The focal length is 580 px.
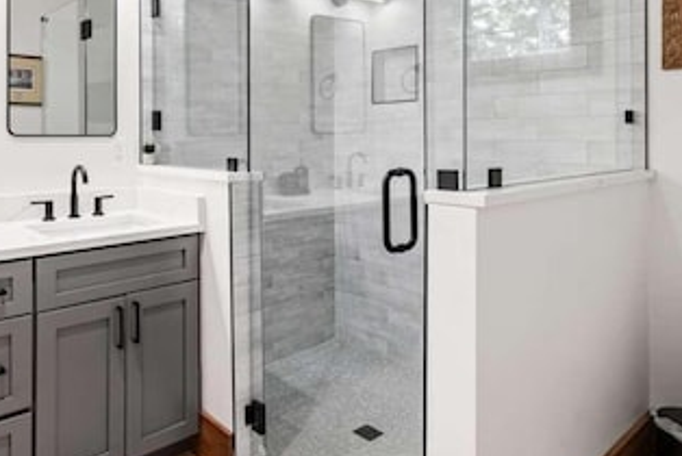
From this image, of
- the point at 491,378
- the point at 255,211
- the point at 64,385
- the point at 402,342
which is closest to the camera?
the point at 491,378

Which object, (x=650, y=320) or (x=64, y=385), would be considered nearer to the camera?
(x=64, y=385)

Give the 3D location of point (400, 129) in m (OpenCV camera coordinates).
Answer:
(0.23, -0.42, 2.39)

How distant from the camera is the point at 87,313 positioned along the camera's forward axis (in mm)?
1920

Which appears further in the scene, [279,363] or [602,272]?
[279,363]

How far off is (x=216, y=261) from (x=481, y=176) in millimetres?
1102

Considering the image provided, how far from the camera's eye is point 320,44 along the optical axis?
2437 mm

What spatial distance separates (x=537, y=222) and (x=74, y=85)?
1933 mm

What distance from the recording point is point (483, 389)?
1.57 m

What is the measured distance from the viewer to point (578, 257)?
2.03 metres

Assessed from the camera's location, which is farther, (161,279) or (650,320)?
(650,320)

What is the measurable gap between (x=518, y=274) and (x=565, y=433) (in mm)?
639

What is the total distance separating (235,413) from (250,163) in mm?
941

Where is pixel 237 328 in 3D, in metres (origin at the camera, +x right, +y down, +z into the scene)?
(-0.41, 0.37, 2.22)

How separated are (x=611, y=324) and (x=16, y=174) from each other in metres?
2.36

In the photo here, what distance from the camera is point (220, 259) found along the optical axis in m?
2.22

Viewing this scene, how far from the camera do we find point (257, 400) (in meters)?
2.30

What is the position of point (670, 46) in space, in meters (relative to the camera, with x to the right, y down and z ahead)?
(1.26, -0.73, 2.43)

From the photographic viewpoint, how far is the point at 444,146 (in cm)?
184

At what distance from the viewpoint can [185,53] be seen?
255 centimetres

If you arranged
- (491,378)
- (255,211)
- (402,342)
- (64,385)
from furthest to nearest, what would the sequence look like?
(402,342), (255,211), (64,385), (491,378)

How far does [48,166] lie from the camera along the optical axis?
7.64ft

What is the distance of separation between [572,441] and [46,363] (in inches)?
66.6
